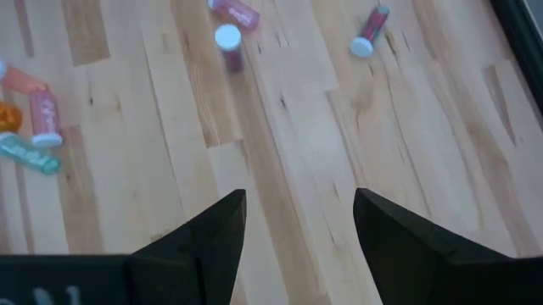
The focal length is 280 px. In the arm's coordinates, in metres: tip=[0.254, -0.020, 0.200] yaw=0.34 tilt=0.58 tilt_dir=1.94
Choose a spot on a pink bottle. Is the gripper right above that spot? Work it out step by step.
Pink bottle: at (46, 126)
Spot straight below the gripper: (288, 209)
Gap right in the picture ~ -0.274 m
Gap up in the picture ~ 0.091 m
Picture right, in the arm's axes = (cos(yaw), sin(yaw)) = (cos(0.34), sin(0.34)) = (0.943, 0.333)
Picture up, in the arm's axes = (-sin(yaw), cos(yaw)) = (-0.333, 0.943)
Move = gap right * picture right + gap up * picture up = -0.274 * (0.943, 0.333) + 0.091 * (-0.333, 0.943) = (-0.289, -0.005) m
Goal = tip + move = (0.254, -0.020) + (-0.289, -0.005) = (-0.035, -0.025) m
Length of the move = sqrt((-0.289)**2 + (-0.005)**2) = 0.289 m
Lined up (within 0.02 m)? 0.289 >= 0.02, so no
